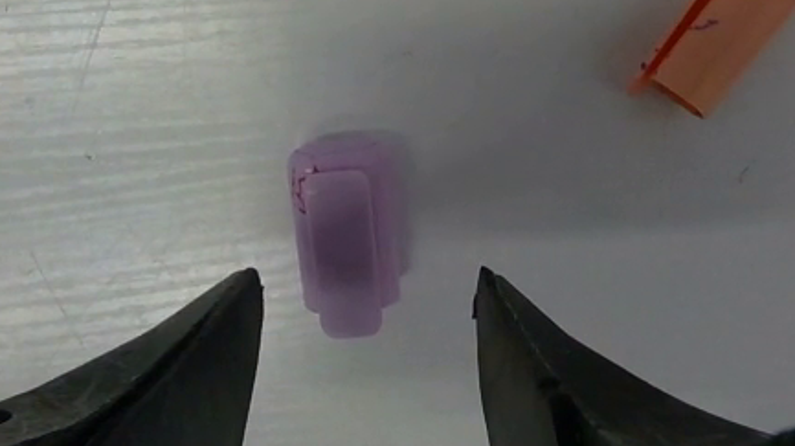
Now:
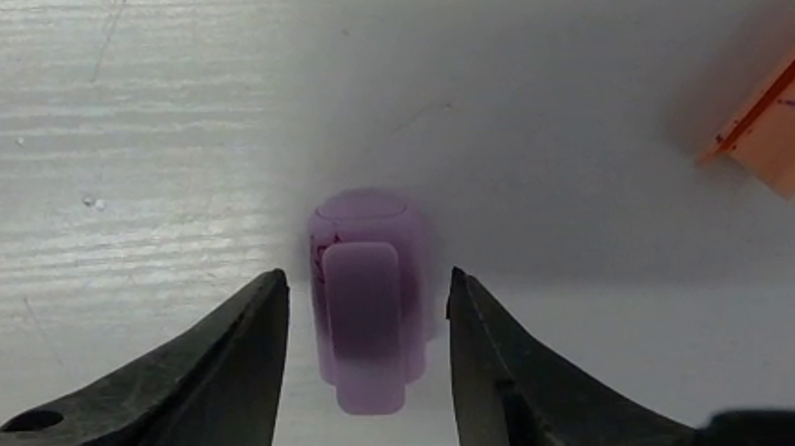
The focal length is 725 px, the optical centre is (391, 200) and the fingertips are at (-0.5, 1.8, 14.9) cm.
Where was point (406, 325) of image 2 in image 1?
[379, 250]
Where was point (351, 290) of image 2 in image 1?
[329, 218]
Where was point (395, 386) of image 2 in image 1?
[373, 309]
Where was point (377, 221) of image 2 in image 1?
[350, 153]
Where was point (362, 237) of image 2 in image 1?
[337, 167]
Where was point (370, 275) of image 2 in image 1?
[345, 202]
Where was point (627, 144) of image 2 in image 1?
[567, 81]
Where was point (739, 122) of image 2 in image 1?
[659, 49]
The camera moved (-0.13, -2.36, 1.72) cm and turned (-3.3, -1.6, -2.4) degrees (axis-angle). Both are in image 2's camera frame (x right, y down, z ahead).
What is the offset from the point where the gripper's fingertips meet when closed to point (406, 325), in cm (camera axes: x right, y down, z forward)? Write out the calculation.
Match in image 1: (379, 250)
Lens distortion: small
Corrected for the turn = (379, 250) rotated by (3.3, 1.6, 2.4) degrees = (398, 208)
Parallax in y = 208 - 325 = -117 px
Pixels from centre = 208 - 200 = 8 px
Depth = (focal length * move down - pixels from centre * move ahead) / parallax = (725 * (-2.36) - 8 * 1.72) / (-117) = (-1711 - 13.76) / (-117) = -1724.76 / (-117) = 14.7 cm
Right of the camera = (x - centre x) * depth / focal length = (406 - 391) * 14.7 / 725 = 0.3 cm
Down from the camera = (y - centre y) * depth / focal length = (325 - 200) * 14.7 / 725 = 2.5 cm
From the fingertips = (right, down, depth) - fingertips = (0.3, 2.5, 14.7) - (-0.5, 1.8, 14.9) = (0.8, 0.7, -0.2) cm
If I closed now, would that point be between the fingertips? yes
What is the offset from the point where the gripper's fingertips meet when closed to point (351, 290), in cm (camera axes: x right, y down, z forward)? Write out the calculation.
Match in image 1: (329, 218)
Lens distortion: small
Corrected for the turn = (329, 218) rotated by (3.3, 1.6, 2.4) degrees = (350, 174)
Parallax in y = 174 - 290 = -116 px
Pixels from centre = 174 - 200 = -26 px
Depth = (focal length * move down - pixels from centre * move ahead) / parallax = (725 * (-2.36) - (-26) * 1.72) / (-116) = (-1711 - (-44.72)) / (-116) = -1666.28 / (-116) = 14.4 cm
Right of the camera = (x - centre x) * depth / focal length = (351 - 391) * 14.4 / 725 = -0.8 cm
Down from the camera = (y - centre y) * depth / focal length = (290 - 200) * 14.4 / 725 = 1.8 cm
From the fingertips = (right, down, depth) - fingertips = (-0.8, 1.8, 14.4) - (-0.5, 1.8, 14.9) = (-0.3, 0.0, -0.5) cm
If I closed now, would that point be between the fingertips? yes
